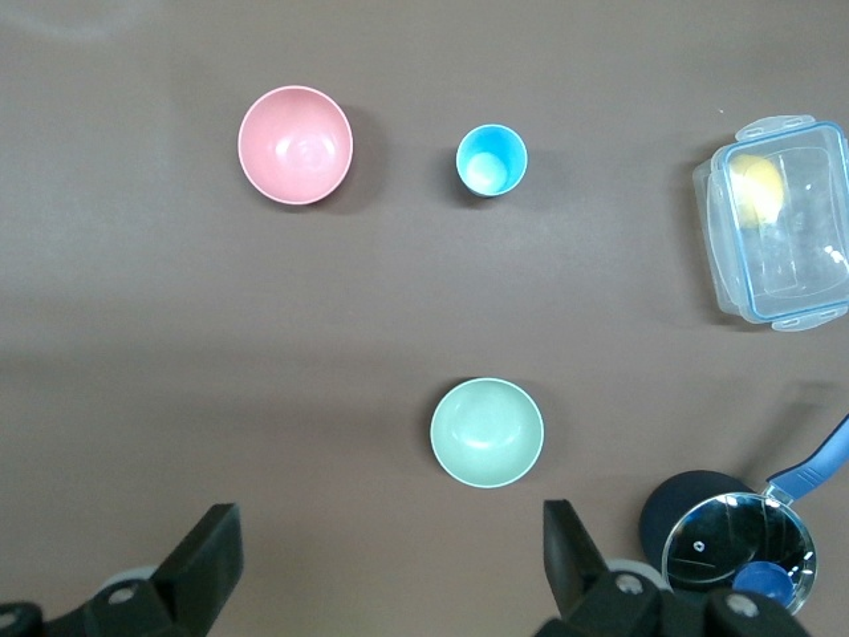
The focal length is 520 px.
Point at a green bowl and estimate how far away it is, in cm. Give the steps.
Pixel: (487, 431)
Edge pixels: (431, 433), (543, 433)
Span in pixels = 543 - 431 = 112 px
Actual span ≈ 13.6 cm
Depth = focal length × actual span / span in pixels = 520 × 13.6 / 112 = 63.1 cm
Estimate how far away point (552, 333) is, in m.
0.647
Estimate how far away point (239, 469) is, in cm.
68.0
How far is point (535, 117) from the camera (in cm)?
62.5
